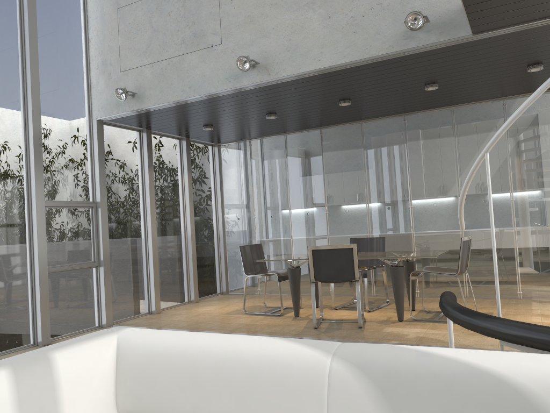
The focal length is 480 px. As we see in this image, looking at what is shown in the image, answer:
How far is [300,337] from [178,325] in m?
1.84

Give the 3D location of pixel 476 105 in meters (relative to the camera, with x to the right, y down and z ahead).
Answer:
(2.80, -1.40, 6.60)

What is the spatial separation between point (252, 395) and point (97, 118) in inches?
206

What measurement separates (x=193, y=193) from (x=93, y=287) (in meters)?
2.52

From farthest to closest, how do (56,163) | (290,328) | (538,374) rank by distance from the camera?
(56,163) → (290,328) → (538,374)

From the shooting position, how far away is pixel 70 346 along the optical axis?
2.09 metres

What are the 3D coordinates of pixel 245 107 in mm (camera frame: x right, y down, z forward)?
(-374, -1259, 6087)

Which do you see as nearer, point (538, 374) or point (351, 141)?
point (538, 374)

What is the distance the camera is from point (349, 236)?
7.45 m

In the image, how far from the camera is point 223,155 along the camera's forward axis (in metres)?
8.60

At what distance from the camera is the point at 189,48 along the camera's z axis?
5.48 metres

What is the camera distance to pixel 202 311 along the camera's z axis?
6864 millimetres

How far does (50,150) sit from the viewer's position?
5680 mm

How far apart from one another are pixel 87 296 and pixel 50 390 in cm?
438

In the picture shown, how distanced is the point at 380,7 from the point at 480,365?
377 centimetres

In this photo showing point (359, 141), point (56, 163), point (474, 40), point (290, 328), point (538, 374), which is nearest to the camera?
point (538, 374)

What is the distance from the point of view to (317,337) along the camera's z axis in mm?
4905

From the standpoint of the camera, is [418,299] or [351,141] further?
[351,141]

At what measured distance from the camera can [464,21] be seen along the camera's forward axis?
410cm

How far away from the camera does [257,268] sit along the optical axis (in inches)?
267

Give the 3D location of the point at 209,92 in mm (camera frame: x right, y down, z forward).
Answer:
(-739, -1276, 5351)

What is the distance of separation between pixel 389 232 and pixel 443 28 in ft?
11.7

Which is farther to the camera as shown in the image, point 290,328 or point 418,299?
point 418,299
